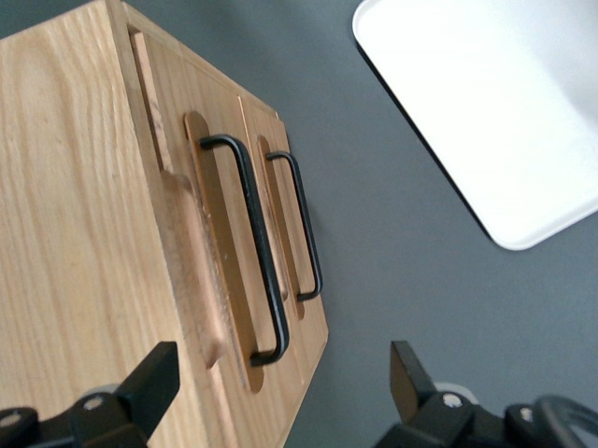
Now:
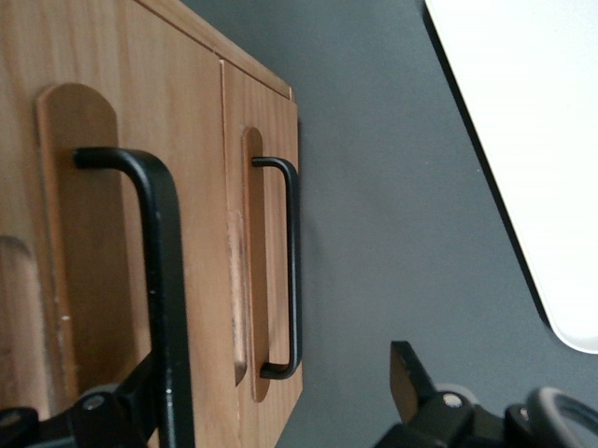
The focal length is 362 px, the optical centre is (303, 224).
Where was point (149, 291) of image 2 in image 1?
[246, 196]
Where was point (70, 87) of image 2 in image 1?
[193, 112]
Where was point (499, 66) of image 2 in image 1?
[414, 70]
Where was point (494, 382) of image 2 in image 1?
[466, 292]
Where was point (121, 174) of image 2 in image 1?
[217, 151]
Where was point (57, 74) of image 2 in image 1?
[186, 107]
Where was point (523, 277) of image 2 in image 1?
[466, 209]
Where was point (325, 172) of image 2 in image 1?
[312, 166]
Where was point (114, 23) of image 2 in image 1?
[197, 83]
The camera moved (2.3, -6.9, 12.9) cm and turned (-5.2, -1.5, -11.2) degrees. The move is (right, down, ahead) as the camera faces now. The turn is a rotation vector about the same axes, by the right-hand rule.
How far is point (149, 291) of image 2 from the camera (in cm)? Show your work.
Same point in image 1: (246, 196)
Lens distortion: small
Without the rotation = (246, 196) rotated by (5.2, 1.5, 11.2) degrees = (265, 153)
Disparity in y = 153 - 291 = -138 px
Pixels from centre = 153 - 224 = -71 px
Depth = (focal length * move down - pixels from centre * move ahead) / disparity = (362 * (-6.9) - (-71) * 12.9) / (-138) = (-2497.8 - (-915.9)) / (-138) = -1581.9 / (-138) = 11.5 cm
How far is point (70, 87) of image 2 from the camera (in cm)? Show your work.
Same point in image 1: (193, 112)
Lens distortion: small
Without the rotation = (193, 112) rotated by (5.2, 1.5, 11.2) degrees = (227, 57)
Disparity in x = 227 - 70 = 157 px
Pixels from centre = 227 - 303 = -76 px
Depth = (focal length * move right - pixels from centre * move ahead) / disparity = (362 * 2.3 - (-76) * 12.9) / 157 = (832.6 - (-980.4)) / 157 = 1813 / 157 = 11.5 cm
